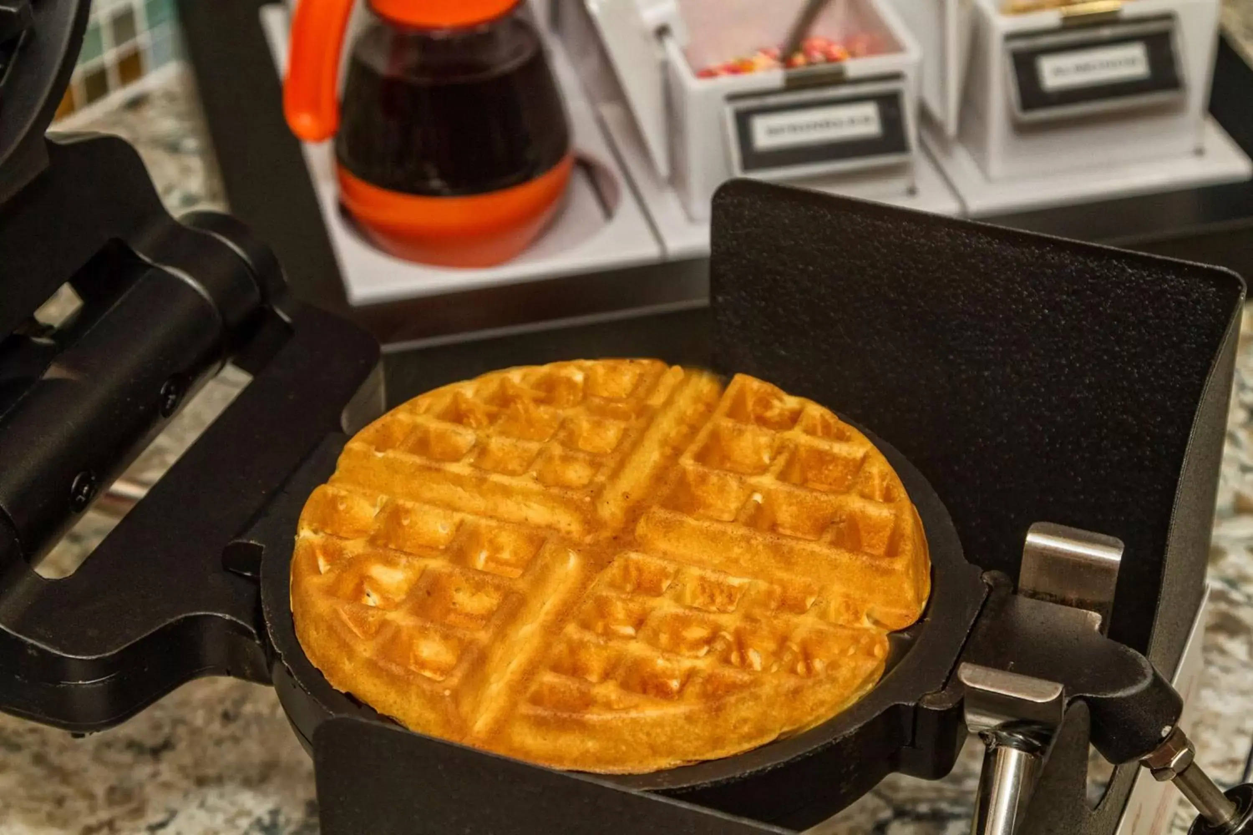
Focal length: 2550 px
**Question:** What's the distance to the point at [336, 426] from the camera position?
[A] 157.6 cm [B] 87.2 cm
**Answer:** B

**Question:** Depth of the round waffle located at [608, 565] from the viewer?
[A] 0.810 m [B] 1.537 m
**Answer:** A

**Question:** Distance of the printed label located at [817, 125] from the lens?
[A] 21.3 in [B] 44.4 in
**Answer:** B

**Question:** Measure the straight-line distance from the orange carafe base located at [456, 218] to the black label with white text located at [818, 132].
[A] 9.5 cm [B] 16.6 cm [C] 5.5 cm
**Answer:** B

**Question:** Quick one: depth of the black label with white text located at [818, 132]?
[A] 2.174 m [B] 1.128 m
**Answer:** B

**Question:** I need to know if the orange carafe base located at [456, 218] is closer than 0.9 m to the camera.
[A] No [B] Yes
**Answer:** A

